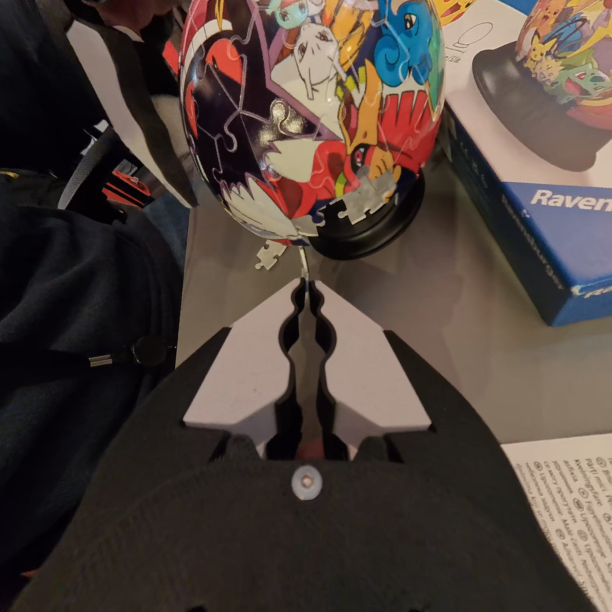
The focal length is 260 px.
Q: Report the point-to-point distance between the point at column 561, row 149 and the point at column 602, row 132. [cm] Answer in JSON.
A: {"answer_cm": 1.0}
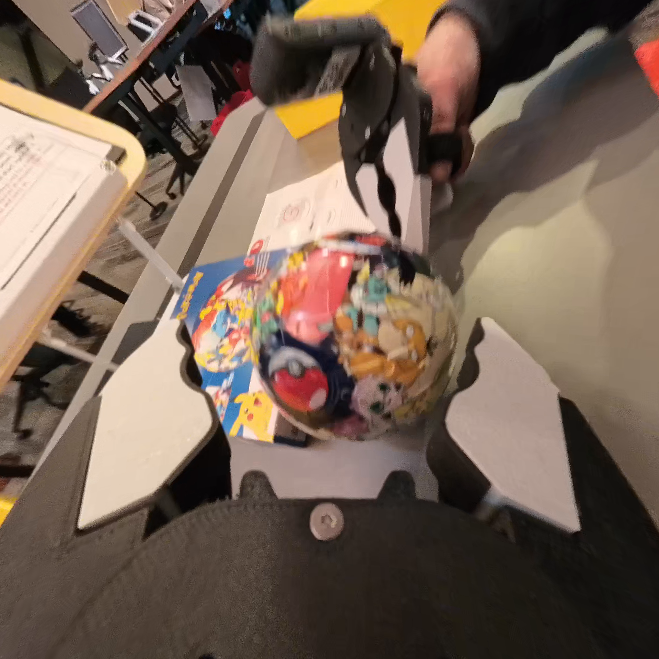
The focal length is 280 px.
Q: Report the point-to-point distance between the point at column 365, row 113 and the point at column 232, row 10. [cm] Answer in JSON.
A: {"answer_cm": 384.6}
